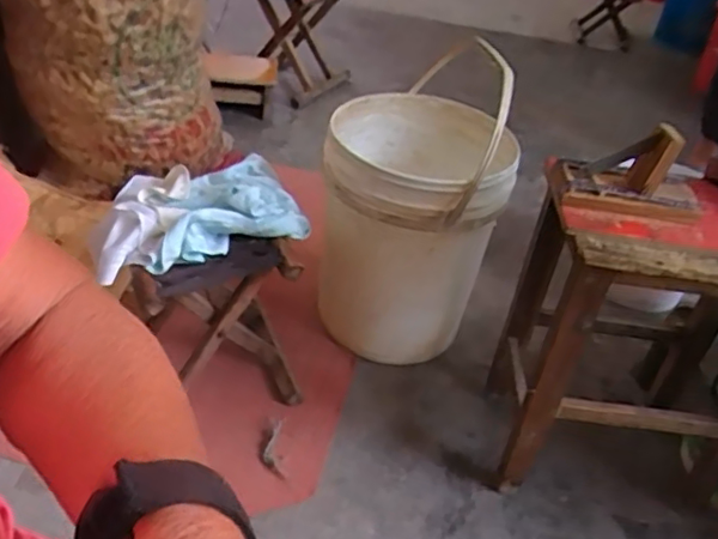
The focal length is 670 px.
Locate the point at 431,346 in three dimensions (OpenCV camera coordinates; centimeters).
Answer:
(12.7, 13.5, 117.7)

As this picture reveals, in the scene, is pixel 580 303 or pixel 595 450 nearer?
pixel 580 303

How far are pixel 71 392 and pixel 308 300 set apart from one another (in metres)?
0.965

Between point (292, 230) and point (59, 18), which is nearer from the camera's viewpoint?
point (292, 230)

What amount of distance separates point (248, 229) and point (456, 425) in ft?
1.509

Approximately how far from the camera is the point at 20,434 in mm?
292

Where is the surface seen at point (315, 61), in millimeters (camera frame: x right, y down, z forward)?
(-158, -751, 2427)

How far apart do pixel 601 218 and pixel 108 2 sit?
95.4 centimetres

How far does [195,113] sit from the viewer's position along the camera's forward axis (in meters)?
1.464

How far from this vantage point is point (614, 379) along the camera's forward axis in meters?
1.255

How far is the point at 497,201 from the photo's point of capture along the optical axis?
102.6 cm

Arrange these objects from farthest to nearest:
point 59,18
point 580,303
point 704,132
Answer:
point 704,132, point 59,18, point 580,303

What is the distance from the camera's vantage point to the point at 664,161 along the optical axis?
767mm

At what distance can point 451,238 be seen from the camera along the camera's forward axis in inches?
40.27

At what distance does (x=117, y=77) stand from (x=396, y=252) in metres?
0.670

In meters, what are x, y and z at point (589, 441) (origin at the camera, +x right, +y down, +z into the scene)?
(0.380, 0.283, 1.106)

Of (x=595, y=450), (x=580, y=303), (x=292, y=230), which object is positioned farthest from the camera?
(x=595, y=450)

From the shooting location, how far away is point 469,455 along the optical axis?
103.8cm

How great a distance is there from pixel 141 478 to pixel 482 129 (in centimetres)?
108.7

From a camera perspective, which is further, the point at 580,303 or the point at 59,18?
the point at 59,18

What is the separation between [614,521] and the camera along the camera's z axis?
98.8 centimetres

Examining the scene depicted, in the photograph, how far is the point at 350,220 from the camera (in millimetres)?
1036

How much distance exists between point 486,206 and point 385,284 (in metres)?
0.198
